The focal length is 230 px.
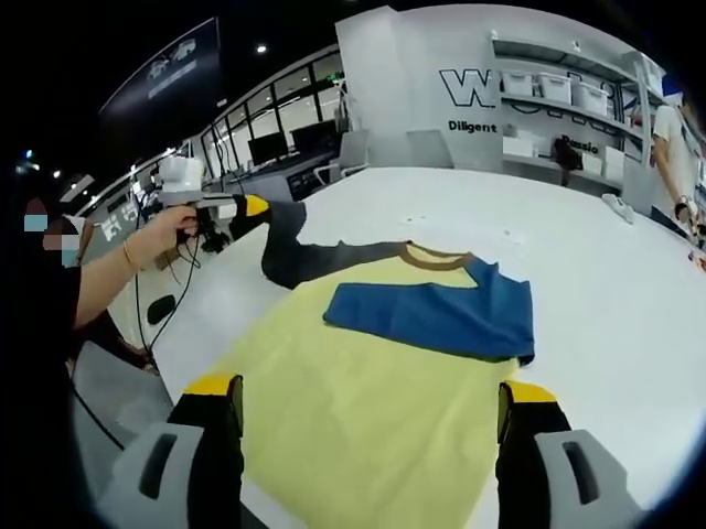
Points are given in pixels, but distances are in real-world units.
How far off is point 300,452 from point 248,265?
17.00 inches

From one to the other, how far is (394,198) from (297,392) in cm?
60.2

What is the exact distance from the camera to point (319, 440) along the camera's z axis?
0.601 ft

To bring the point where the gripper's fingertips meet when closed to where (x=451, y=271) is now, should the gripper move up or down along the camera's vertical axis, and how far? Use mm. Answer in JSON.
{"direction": "up", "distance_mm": 62}

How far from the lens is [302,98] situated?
2994 mm

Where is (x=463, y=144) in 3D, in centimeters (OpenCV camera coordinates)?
(106.9, -143.6, 209.8)

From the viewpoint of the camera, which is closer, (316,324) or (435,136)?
(316,324)

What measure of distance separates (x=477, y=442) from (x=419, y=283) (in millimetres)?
236

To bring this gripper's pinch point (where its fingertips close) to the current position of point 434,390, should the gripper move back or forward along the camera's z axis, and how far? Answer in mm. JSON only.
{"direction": "forward", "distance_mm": 83}

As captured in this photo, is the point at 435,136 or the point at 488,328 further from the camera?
the point at 435,136

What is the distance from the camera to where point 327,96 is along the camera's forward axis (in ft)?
9.302

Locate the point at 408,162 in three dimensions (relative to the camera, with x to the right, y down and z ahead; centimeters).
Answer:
(49.4, -131.9, 245.0)

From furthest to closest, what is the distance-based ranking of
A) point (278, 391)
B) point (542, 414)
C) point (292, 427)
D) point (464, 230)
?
point (464, 230) > point (278, 391) > point (292, 427) > point (542, 414)

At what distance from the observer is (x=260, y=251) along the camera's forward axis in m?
0.540

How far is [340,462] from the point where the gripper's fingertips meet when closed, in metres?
0.128

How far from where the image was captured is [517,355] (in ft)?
0.669

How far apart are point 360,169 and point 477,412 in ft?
6.796

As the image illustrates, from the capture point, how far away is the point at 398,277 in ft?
1.198

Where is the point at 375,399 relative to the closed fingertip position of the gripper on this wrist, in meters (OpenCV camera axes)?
(-0.002, 0.072, 0.087)

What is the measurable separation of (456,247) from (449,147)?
7.773 ft

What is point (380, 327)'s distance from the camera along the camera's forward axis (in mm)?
289

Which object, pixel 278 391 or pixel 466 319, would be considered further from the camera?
pixel 466 319

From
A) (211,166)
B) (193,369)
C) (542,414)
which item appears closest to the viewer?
(542,414)

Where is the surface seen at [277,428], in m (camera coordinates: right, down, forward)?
(-0.094, 0.162, 0.195)

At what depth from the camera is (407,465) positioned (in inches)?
6.01

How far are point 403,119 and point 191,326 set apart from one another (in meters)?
2.697

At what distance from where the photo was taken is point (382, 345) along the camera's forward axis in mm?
271
